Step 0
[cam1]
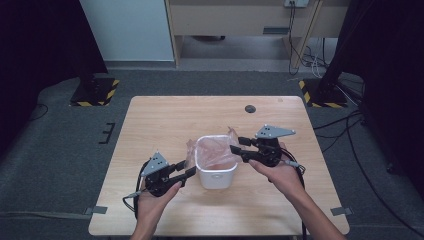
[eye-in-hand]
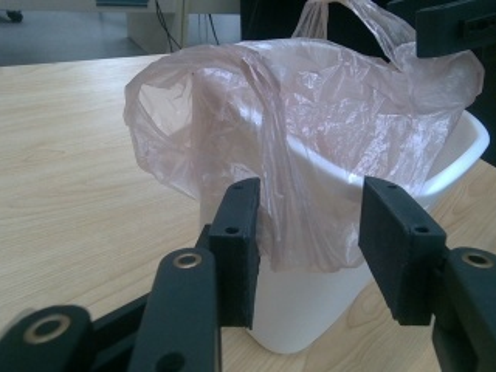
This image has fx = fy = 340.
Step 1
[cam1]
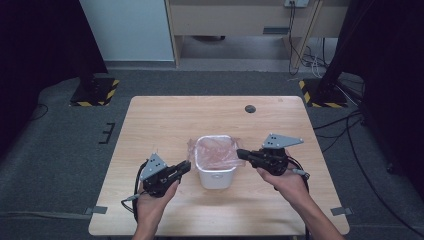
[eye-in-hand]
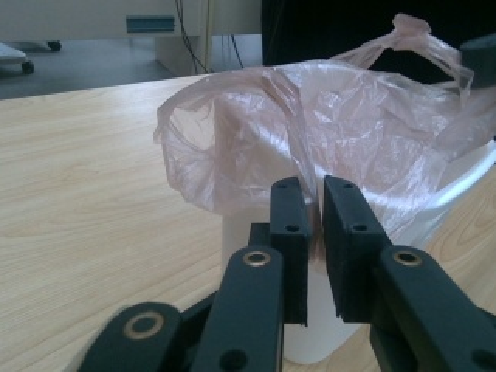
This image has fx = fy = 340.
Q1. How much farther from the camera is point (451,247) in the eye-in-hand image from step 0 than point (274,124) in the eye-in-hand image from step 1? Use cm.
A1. 20.2 cm

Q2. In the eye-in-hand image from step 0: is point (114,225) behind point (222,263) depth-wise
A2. yes

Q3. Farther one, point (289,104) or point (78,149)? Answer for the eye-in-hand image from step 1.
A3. point (78,149)

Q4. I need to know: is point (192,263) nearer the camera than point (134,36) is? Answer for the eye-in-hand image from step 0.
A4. yes

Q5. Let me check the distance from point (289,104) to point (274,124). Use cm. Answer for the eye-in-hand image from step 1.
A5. 0.9 cm

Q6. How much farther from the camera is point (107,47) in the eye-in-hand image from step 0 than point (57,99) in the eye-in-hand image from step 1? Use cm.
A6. 143.5 cm

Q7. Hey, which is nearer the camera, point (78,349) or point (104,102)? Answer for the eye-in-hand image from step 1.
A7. point (78,349)

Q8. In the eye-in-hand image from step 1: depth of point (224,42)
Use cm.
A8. 184.0 cm

